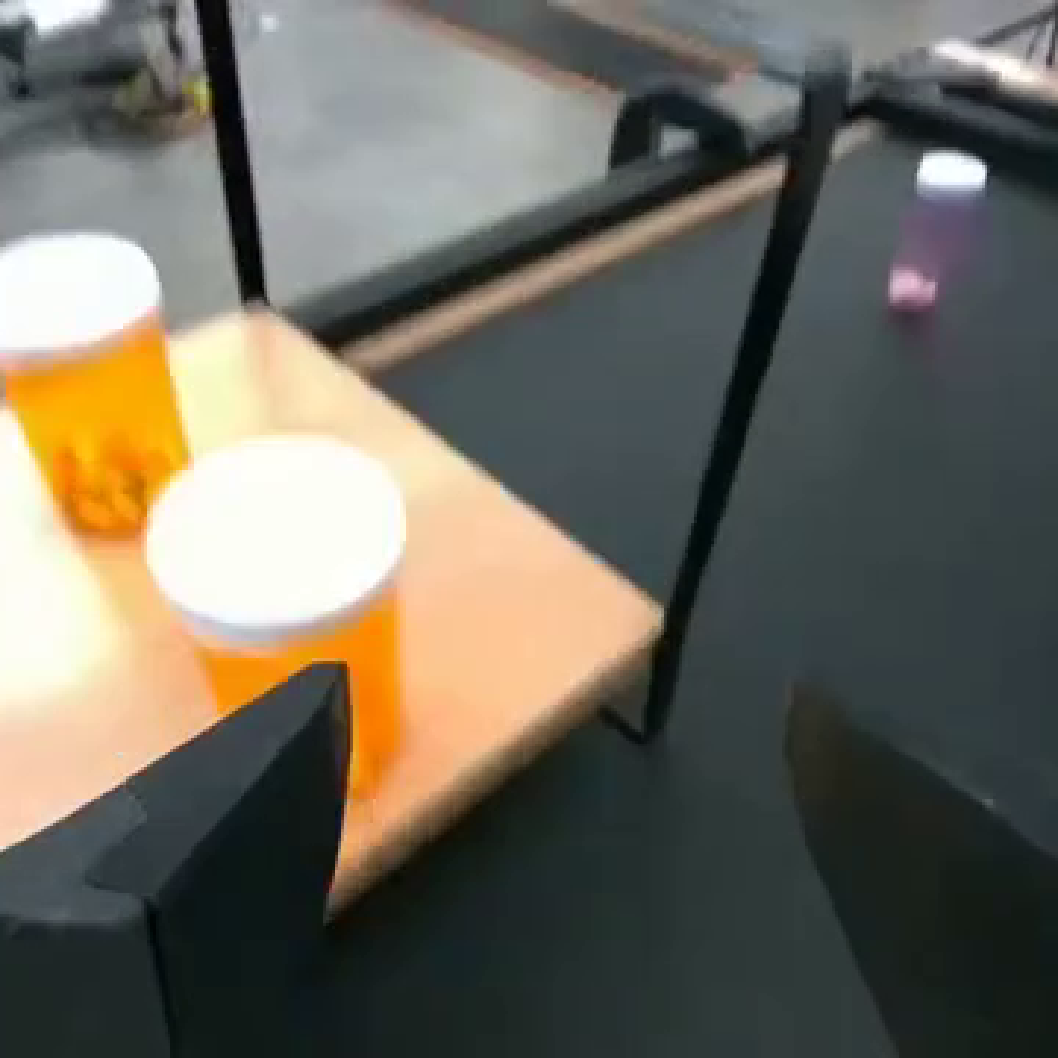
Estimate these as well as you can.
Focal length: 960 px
Operator: Suppose the right side of the image were blacked out. Would the white cap near <277, 518> be hidden?
Robot: no
Operator: Starting at the pink bottle near <950, 177> and applying the offset to the white cap near <277, 518> twice, on which side of the white cap near <277, 518> do you land, right or left?
Robot: left
Operator: To touch the pink bottle near <950, 177>, would the camera have to travel farther than the white cap near <277, 518> is from it?
Robot: yes
